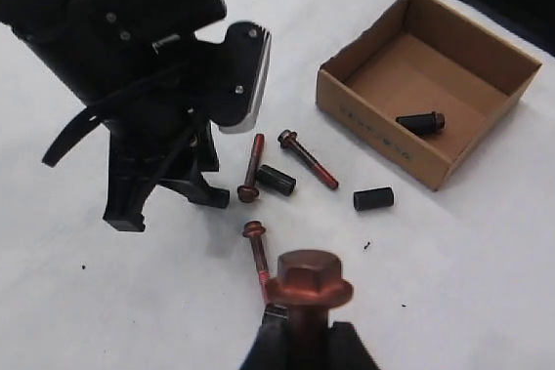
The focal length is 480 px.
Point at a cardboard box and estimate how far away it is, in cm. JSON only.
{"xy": [423, 60], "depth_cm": 51.0}
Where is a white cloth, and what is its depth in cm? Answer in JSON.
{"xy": [110, 356], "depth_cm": 38.5}
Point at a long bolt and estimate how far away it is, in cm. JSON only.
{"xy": [247, 191], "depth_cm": 42.3}
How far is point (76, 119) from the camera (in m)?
0.256
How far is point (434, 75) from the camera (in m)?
0.503
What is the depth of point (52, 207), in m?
0.434
